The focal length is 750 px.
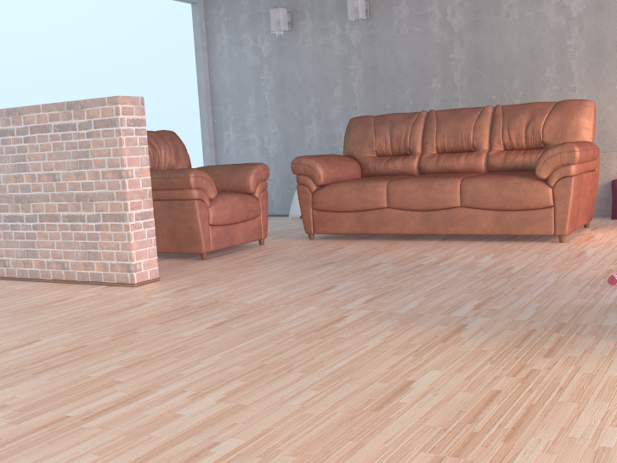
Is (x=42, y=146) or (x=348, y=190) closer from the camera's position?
(x=42, y=146)

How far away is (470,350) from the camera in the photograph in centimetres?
255

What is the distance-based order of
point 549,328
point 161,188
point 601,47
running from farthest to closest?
point 601,47, point 161,188, point 549,328

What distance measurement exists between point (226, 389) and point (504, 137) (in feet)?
13.0

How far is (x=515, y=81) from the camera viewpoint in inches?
260

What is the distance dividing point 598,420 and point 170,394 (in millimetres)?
1225

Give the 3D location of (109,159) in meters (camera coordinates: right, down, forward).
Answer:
(-1.10, -0.40, 4.22)

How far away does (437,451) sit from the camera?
5.72ft

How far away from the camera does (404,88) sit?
7.16 meters

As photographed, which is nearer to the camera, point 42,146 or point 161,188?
point 42,146

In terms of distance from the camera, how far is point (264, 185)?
572cm

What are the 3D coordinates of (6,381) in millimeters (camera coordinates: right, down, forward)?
(-1008, 502, 2554)

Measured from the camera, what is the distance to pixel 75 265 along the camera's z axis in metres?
4.47

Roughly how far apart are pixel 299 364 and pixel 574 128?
12.1 ft

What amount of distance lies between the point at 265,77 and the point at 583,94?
3255mm

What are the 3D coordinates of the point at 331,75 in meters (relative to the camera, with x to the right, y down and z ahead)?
(0.24, -1.57, 7.54)

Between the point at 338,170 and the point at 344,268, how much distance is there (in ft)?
5.48

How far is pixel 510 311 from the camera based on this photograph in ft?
10.1

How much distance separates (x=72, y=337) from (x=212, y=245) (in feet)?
6.88

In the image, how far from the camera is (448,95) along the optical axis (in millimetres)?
6948

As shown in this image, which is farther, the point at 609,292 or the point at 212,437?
the point at 609,292

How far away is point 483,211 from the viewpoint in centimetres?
512

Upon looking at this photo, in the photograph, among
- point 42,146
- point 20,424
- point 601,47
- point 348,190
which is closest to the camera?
point 20,424
